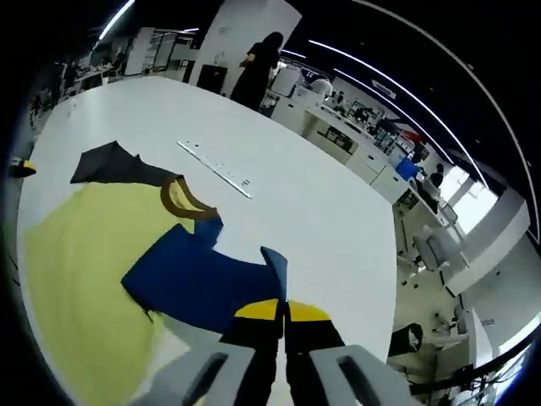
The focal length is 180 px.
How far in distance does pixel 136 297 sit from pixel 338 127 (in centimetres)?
231.9

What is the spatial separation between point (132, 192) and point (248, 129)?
0.49 metres

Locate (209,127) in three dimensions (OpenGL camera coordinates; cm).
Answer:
(-23.8, 30.8, -52.1)

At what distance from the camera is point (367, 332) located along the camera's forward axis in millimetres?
256

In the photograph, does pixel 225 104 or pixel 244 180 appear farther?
pixel 225 104

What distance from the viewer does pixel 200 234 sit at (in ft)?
0.86

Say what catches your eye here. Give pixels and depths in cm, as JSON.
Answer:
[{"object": "thin white strip", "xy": [214, 170], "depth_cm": 38.7}, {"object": "blue sleeve", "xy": [199, 283], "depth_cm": 21.0}]

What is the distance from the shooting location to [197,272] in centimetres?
22.0

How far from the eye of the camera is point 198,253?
0.24 metres

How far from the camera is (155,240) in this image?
0.22 m

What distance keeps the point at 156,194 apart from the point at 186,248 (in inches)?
5.15

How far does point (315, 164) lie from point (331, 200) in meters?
0.20

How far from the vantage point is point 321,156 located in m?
0.71

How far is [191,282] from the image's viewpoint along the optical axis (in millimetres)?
206

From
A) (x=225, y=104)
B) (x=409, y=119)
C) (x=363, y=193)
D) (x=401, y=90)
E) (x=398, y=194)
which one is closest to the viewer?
(x=363, y=193)

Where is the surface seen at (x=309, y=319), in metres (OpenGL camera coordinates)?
(0.017, -0.055, -0.084)

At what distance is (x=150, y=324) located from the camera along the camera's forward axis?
0.484 ft

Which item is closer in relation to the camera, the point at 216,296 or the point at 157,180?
the point at 216,296
